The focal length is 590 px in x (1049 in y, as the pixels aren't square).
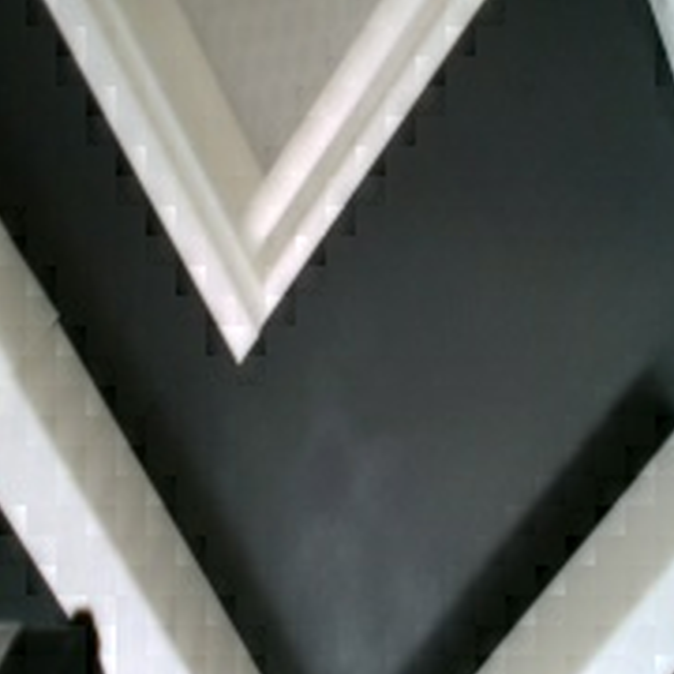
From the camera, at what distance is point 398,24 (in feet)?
0.43

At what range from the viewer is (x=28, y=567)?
0.21 meters

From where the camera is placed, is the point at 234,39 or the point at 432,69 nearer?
the point at 432,69

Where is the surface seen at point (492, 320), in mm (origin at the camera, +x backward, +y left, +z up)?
(-197, -52, 3)

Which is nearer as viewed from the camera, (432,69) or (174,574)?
(432,69)

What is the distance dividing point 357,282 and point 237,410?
4.8 cm

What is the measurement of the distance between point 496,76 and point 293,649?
133 mm

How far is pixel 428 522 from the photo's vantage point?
209mm

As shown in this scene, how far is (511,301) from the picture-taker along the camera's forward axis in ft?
0.64

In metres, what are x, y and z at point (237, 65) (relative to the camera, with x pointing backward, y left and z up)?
(-0.183, 0.030, 0.047)

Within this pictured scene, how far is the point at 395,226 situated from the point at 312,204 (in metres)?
0.06

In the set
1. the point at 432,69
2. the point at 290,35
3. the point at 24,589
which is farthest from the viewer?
the point at 24,589

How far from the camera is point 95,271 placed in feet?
0.64

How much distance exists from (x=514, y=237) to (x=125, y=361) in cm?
13.1

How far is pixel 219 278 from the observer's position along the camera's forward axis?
133 mm

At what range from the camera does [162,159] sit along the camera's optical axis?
0.423 feet

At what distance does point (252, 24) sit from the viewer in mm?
181

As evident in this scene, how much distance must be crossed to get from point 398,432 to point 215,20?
9.6cm

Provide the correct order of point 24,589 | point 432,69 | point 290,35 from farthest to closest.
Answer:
point 24,589 → point 290,35 → point 432,69

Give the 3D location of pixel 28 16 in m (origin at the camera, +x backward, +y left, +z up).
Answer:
(-0.183, 0.093, 0.054)

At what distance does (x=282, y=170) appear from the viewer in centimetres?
13.8
